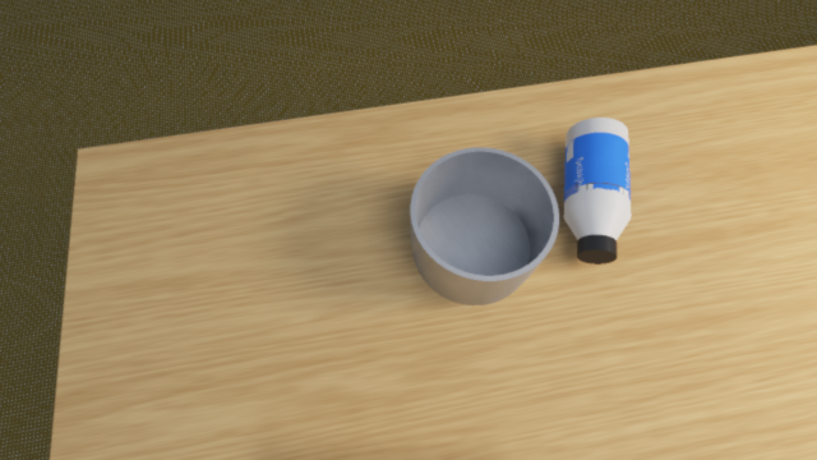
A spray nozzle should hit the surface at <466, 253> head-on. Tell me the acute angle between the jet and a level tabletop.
90 deg
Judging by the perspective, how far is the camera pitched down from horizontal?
66 deg
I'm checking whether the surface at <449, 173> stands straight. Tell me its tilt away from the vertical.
2 deg
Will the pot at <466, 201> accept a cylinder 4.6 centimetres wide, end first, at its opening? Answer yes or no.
yes
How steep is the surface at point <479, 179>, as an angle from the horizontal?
87 deg
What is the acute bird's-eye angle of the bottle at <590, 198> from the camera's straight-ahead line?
7 deg
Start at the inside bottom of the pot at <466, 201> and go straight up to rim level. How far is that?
6.5 centimetres
